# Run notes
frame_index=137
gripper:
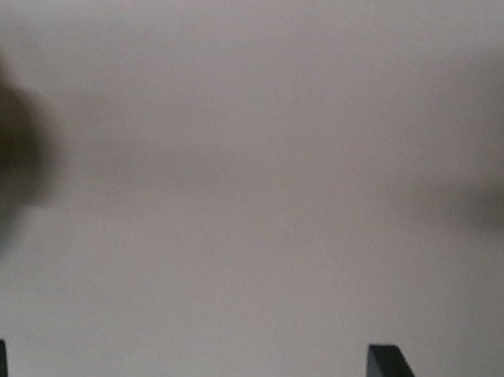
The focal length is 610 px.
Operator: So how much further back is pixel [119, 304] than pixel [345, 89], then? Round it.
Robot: 0.12 metres
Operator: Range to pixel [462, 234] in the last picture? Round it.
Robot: 0.42 metres
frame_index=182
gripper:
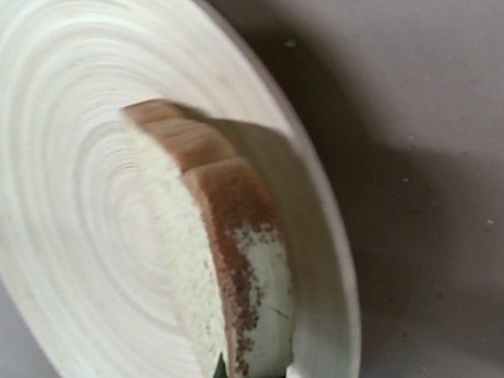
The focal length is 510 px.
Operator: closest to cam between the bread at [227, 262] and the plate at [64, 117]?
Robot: the bread
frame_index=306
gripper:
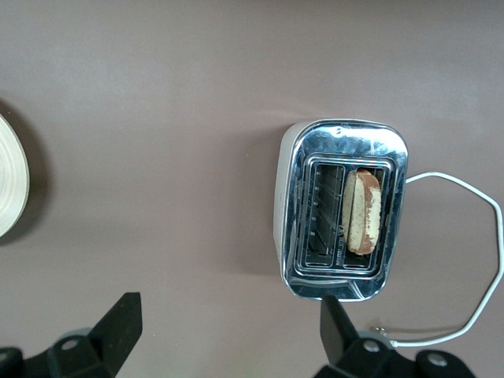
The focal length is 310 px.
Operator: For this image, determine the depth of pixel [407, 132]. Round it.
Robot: 0.56 metres
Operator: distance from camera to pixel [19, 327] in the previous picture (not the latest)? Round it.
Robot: 0.51 metres
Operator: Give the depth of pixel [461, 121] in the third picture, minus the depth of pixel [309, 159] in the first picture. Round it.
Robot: 0.12 metres
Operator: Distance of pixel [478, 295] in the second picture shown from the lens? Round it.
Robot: 0.19 metres
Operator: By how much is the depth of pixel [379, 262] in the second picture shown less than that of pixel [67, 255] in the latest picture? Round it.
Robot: 0.38 metres
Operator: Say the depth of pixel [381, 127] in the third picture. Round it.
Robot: 0.38 metres
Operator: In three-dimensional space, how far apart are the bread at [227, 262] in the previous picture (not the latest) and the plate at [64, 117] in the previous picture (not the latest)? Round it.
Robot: 0.21 metres
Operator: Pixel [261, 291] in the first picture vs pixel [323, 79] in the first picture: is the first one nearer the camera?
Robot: no
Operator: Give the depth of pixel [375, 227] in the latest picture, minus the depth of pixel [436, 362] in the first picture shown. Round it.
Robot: -0.11 metres
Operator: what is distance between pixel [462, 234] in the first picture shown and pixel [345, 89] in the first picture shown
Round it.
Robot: 0.13 metres
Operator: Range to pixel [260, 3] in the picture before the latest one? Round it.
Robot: 0.21 metres
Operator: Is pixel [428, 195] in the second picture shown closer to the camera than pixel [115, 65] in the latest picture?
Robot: yes
